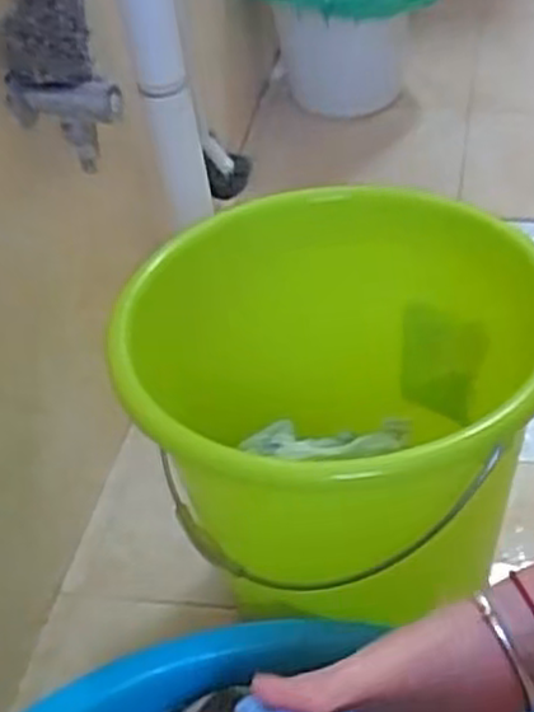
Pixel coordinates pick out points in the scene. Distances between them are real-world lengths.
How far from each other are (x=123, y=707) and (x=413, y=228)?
1.386 ft

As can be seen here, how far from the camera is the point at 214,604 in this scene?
840 millimetres

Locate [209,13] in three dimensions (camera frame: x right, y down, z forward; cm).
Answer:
(-6.9, -44.8, 134.2)

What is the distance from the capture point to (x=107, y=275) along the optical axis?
95.1cm

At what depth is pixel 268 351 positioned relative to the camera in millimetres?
804

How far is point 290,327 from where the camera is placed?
31.27 inches

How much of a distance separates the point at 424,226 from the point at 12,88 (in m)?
0.329

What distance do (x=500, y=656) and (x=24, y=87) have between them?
577mm

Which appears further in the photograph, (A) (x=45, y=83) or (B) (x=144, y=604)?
(B) (x=144, y=604)

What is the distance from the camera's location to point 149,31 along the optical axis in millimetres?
1302

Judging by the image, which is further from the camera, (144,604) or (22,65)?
(144,604)

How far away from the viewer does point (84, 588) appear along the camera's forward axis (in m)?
0.872

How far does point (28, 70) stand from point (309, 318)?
0.276 m

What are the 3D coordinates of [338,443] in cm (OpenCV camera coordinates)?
(6.2, 7.6, 80.1)

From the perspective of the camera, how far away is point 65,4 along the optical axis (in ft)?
2.525

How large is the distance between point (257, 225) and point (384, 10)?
0.688m

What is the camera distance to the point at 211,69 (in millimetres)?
1442

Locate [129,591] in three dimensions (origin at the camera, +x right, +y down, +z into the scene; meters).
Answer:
(-0.124, 0.217, 0.861)

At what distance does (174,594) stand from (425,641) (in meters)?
0.492

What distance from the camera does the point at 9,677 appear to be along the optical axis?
2.570 feet
